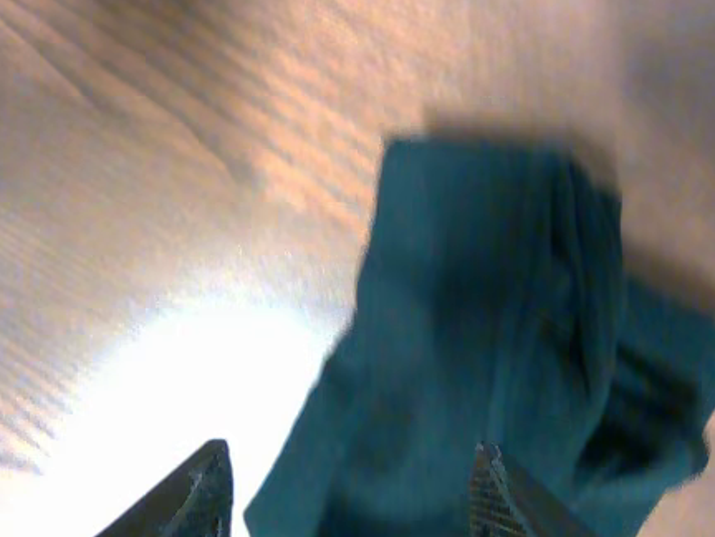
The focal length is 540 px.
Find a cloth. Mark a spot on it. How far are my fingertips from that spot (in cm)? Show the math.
Where the fingertips would meet: at (351, 483), depth: about 9.5 cm
Cloth: at (513, 348), depth: about 25.0 cm
Forward = object depth - fingertip depth = 25.0 - 9.5 = 15.5 cm
Right of the fingertips: about 7.5 cm
Down from the fingertips: about -0.6 cm
Straight-line distance = sqrt(forward^2 + right^2 + down^2) = sqrt(15.5^2 + 7.5^2 + (-0.6)^2) = 17.2 cm
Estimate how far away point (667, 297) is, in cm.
25.7
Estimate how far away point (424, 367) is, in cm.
25.6
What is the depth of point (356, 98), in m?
0.276
